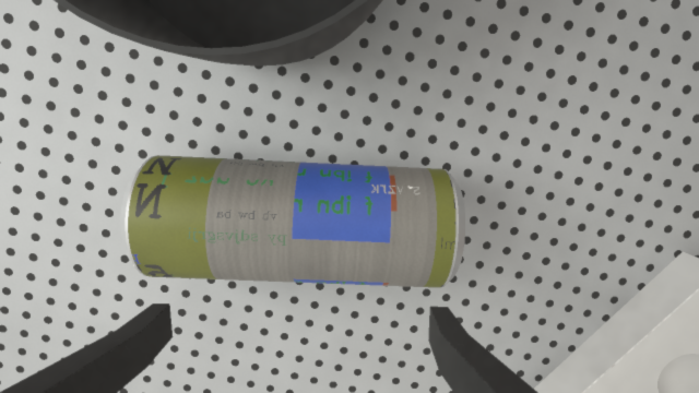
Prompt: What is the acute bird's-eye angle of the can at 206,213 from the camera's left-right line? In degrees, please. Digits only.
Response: 3

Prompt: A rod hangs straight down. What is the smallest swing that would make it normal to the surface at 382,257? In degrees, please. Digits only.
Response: 12

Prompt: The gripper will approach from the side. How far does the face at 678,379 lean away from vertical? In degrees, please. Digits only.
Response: 90

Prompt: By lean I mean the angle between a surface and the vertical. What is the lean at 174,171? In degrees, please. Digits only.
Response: 32

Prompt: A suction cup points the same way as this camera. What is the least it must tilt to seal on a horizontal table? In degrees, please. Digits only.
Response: 13

